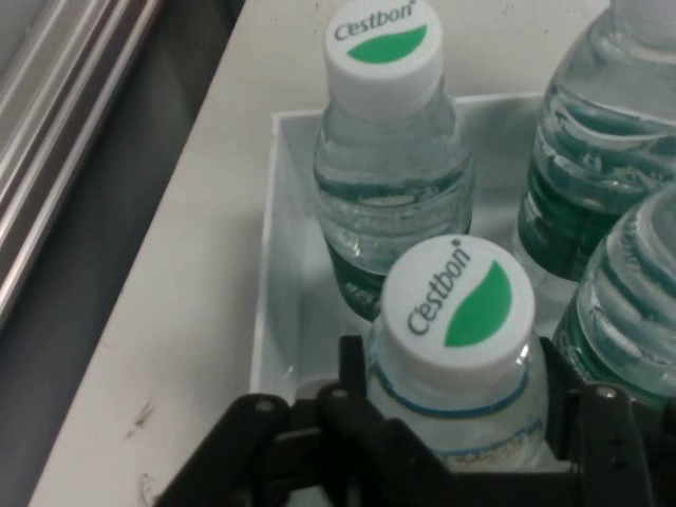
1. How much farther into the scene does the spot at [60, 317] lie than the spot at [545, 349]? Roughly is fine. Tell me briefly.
About 19 inches.
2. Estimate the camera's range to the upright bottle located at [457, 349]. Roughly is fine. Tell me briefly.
That's 5 inches.
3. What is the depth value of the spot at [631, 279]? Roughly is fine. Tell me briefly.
Maybe 7 inches.
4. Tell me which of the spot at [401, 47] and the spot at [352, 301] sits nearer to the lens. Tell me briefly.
Pretty sure it's the spot at [401, 47].
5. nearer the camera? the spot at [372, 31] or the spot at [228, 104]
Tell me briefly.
Going with the spot at [372, 31].
